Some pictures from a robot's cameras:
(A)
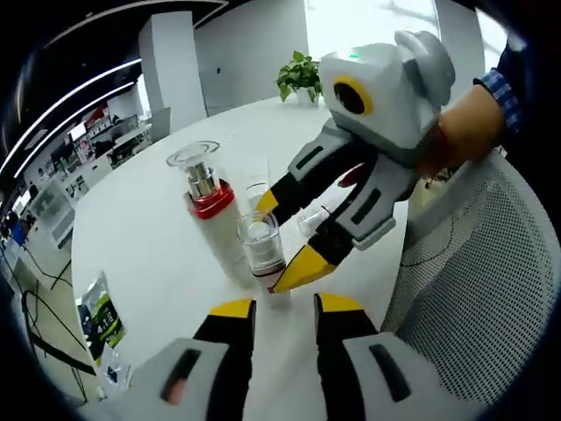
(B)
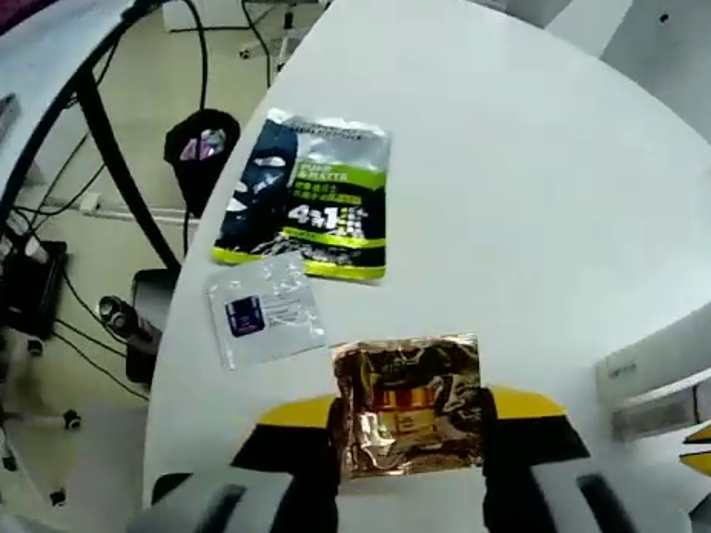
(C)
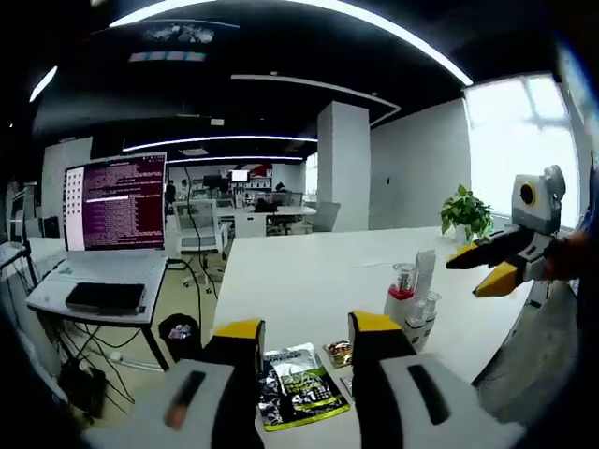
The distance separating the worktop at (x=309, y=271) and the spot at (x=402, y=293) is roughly 44.1 centimetres.
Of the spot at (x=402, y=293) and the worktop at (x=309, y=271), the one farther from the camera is the worktop at (x=309, y=271).
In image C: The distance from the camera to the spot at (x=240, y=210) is 289.0 centimetres.
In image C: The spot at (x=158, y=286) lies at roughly 27.6 centimetres from the camera.
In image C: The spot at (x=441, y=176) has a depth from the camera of 242.6 centimetres.
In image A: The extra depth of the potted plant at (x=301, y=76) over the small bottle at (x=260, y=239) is 74.6 centimetres.
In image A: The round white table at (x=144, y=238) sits 28.5 centimetres from the camera.
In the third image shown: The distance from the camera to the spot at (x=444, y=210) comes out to 112.5 centimetres.
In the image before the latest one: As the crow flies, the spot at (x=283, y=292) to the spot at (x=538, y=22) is 216.4 centimetres.
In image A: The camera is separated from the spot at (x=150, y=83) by 184.4 centimetres.
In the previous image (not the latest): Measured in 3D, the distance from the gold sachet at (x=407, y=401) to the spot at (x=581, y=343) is 18.3 centimetres.
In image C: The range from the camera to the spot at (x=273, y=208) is 268.8 centimetres.
